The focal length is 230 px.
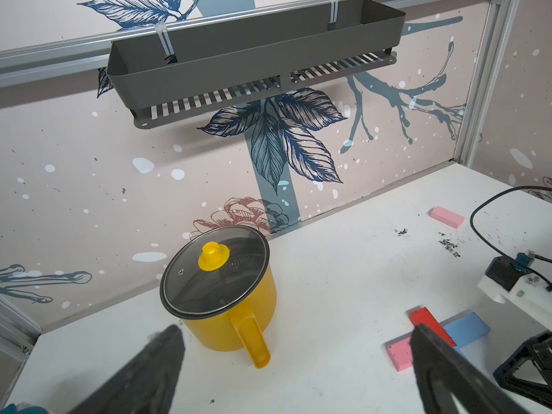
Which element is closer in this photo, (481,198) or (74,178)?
(74,178)

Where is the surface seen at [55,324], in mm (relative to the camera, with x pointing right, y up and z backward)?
(-475, -238, -553)

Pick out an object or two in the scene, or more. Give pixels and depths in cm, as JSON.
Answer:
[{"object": "loose pink block", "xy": [446, 217], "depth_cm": 50.0}, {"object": "lidded yellow pot", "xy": [223, 297], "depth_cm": 33.0}]

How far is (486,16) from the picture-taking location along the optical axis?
1.687ft

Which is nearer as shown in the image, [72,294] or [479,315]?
[479,315]

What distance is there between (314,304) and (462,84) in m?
0.679

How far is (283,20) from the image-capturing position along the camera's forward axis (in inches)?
14.67

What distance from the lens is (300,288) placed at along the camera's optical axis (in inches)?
18.07

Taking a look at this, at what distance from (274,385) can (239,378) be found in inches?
2.19

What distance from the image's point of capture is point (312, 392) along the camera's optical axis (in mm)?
328

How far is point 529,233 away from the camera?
1.424ft

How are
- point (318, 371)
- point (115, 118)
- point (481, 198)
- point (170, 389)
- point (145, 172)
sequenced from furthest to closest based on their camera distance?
point (481, 198) > point (145, 172) > point (115, 118) > point (318, 371) > point (170, 389)

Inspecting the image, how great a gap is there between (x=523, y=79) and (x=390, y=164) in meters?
0.344

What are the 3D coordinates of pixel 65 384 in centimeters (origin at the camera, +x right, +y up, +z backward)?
(-34.5, -27.5, -42.1)

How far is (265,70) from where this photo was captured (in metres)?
0.298

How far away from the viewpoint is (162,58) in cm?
35.7

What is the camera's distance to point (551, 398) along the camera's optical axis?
0.735 ft
